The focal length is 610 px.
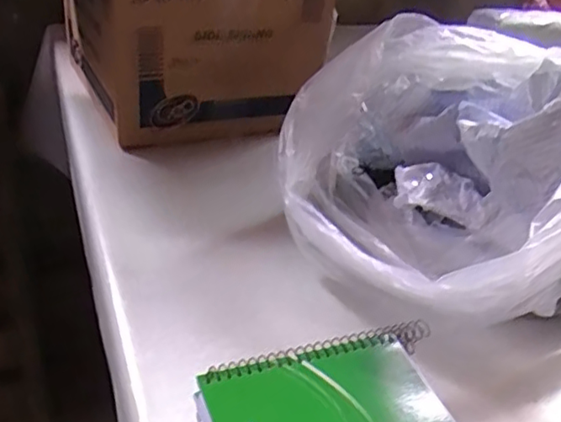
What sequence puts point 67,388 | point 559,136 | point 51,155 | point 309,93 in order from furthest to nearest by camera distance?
point 67,388, point 51,155, point 309,93, point 559,136

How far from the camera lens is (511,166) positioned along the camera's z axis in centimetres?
52.8

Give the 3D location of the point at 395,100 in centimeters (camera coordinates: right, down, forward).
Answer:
(11.3, -10.8, 59.7)

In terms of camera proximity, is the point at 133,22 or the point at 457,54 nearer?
the point at 457,54

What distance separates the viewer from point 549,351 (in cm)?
53.1

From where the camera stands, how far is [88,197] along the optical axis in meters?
0.676

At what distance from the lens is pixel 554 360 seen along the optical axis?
52.7cm

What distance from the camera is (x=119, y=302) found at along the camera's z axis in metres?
0.505

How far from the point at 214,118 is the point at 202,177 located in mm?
99

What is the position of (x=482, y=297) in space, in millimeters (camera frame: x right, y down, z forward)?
(156, 67, 465)

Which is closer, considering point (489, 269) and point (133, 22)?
point (489, 269)

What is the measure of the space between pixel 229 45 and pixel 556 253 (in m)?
0.459

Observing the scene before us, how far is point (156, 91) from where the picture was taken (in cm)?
72.1

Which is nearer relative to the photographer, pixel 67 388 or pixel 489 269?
pixel 489 269

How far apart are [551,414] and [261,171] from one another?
392 millimetres

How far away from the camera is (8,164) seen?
1.110 meters

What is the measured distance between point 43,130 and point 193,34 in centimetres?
51.5

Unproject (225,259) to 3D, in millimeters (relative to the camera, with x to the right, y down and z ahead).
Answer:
(-55, 49, 610)

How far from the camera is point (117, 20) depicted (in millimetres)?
708

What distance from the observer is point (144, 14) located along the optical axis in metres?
0.682

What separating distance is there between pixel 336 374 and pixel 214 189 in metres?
0.373

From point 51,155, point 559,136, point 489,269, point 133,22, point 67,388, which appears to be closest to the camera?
point 489,269
